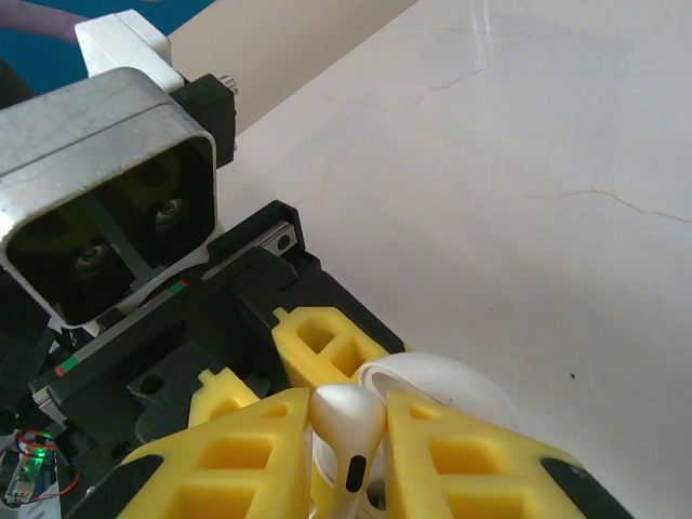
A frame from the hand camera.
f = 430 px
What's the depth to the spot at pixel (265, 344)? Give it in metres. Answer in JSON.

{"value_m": 0.132}

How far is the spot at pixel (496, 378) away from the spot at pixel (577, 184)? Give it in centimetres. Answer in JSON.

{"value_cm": 17.6}

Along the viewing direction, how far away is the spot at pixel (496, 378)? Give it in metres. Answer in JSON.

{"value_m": 0.282}

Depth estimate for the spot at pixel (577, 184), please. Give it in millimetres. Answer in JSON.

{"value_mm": 341}

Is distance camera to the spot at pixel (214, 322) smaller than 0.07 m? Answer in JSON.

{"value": false}

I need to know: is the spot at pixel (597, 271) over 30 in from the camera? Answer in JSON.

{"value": false}

